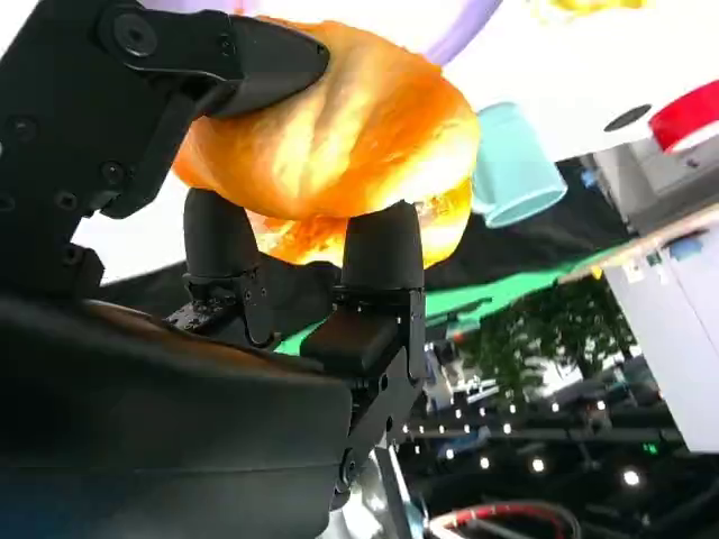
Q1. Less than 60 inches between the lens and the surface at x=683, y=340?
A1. Nope.

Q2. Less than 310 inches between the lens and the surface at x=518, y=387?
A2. Yep.

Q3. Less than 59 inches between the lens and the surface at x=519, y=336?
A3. Nope.

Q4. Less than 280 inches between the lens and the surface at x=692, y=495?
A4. Yep.

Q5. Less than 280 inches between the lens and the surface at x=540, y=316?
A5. Yep.

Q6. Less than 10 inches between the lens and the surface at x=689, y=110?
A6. Nope.

